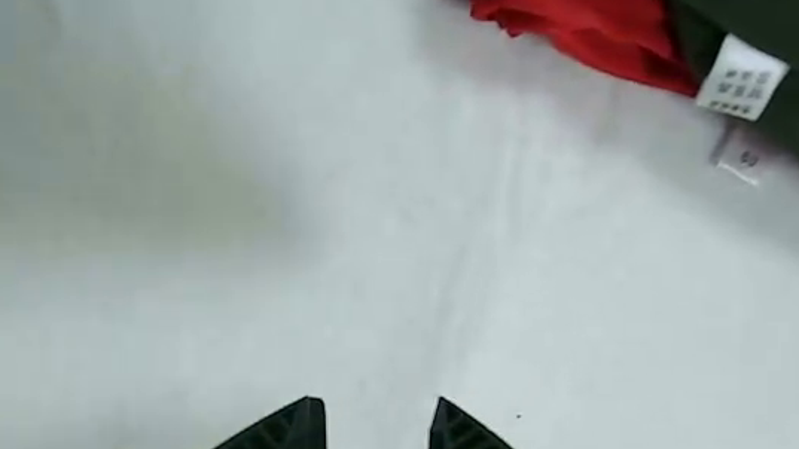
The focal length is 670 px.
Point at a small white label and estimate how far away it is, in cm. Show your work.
Position in the image: (744, 79)
Edges: (726, 113), (758, 51)
Span in pixels = √((758 − 726)² + (113 − 51)²) = 70 px
Physical span ≈ 1.3 cm
Distance from the camera = focal length × physical span / span in pixels = 670 × 1.3 / 70 = 12.4 cm
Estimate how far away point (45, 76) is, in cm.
15.0
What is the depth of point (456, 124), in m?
0.161
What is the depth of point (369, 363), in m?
0.175
